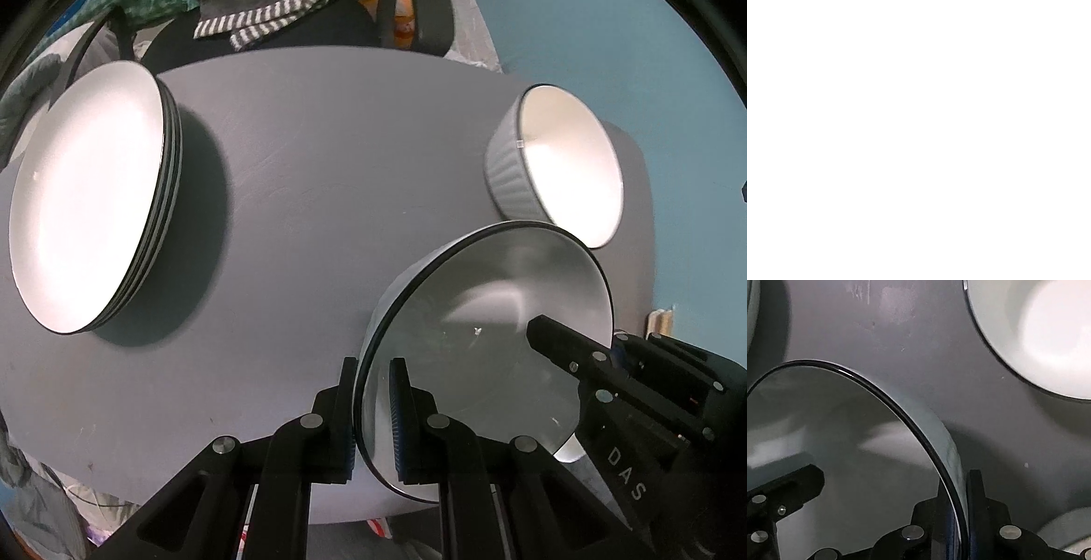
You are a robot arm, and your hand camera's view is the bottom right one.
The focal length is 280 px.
- the large ribbed bowl at (1072, 298) or point (857, 327) in front: The large ribbed bowl at (1072, 298).
- point (747, 502) or point (854, 293) in front: Point (747, 502).
- point (787, 498) or point (1004, 426) in front: Point (787, 498).
